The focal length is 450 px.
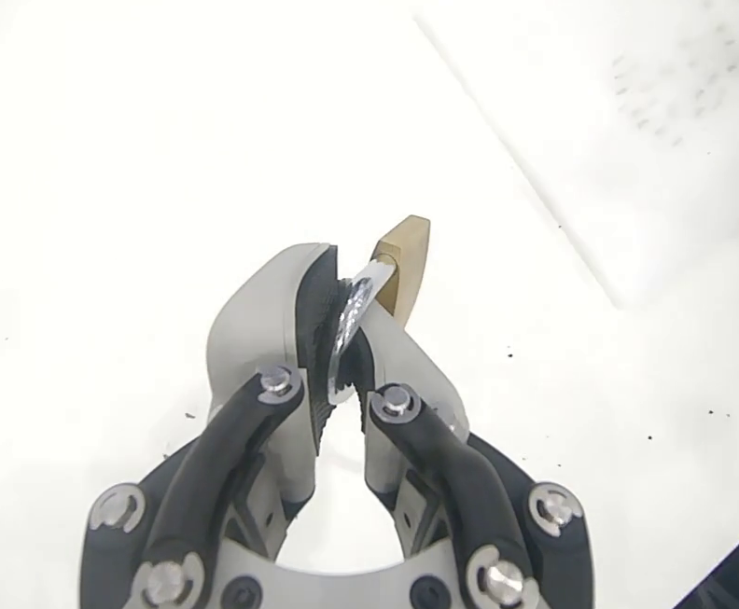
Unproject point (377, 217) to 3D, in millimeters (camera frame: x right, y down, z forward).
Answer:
(4, -46, 236)

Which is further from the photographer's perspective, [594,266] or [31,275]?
[594,266]

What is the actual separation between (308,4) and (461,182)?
0.417 feet

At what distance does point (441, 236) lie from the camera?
0.786 ft

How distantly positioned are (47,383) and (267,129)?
6.82 inches

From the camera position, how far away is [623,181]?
249 millimetres

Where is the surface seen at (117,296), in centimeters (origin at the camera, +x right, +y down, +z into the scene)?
(-12.9, -0.4, 22.0)

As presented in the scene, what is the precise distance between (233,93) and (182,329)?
0.126m

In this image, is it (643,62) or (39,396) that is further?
(643,62)

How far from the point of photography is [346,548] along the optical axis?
0.773 ft

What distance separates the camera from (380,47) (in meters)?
0.235

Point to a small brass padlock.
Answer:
(406, 263)

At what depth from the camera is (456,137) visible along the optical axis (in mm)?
240

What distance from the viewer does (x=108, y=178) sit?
0.720 feet

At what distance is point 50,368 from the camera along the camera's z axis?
216 mm

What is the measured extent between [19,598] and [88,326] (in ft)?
0.480

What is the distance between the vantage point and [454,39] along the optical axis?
23.9cm
